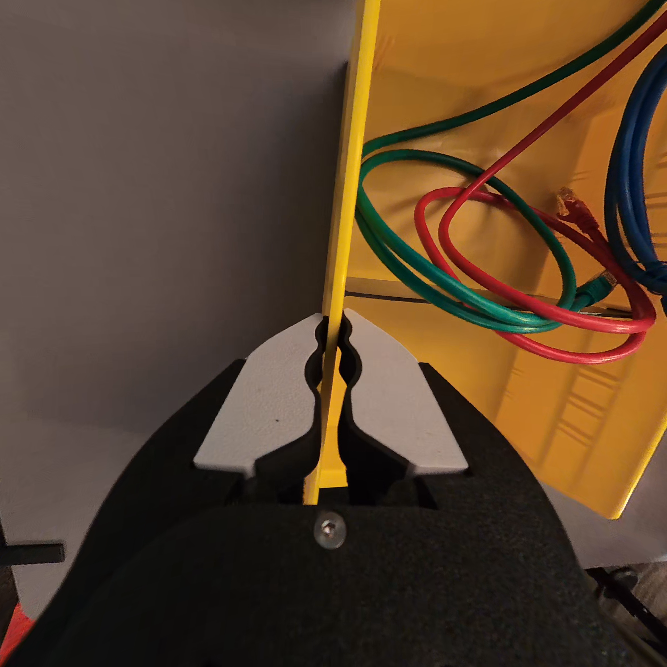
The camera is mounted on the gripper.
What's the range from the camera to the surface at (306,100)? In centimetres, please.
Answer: Around 17.4 cm.
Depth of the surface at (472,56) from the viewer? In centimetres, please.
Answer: Maybe 15.7 cm.
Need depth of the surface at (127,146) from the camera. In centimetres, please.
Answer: 16.5 cm from the camera.
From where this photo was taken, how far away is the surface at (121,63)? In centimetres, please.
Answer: Roughly 15.4 cm from the viewpoint.
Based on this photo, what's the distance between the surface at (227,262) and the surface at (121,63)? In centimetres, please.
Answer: Best guess: 11.6 cm.
